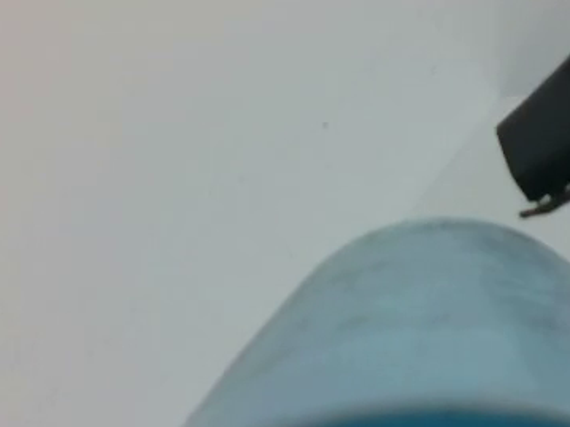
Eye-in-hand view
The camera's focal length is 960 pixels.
closer to camera: the point at (x=56, y=34) or the point at (x=308, y=145)? That's the point at (x=56, y=34).
Does the point at (x=170, y=203) lie beyond 1000 millimetres of the camera? No.
400 millimetres — is the point at (x=267, y=278) closer than that to the camera? No.
So how far away from us is the point at (x=231, y=34) in this picture? Give it in mm. A rough figure will do. Its depth is about 603 millimetres.
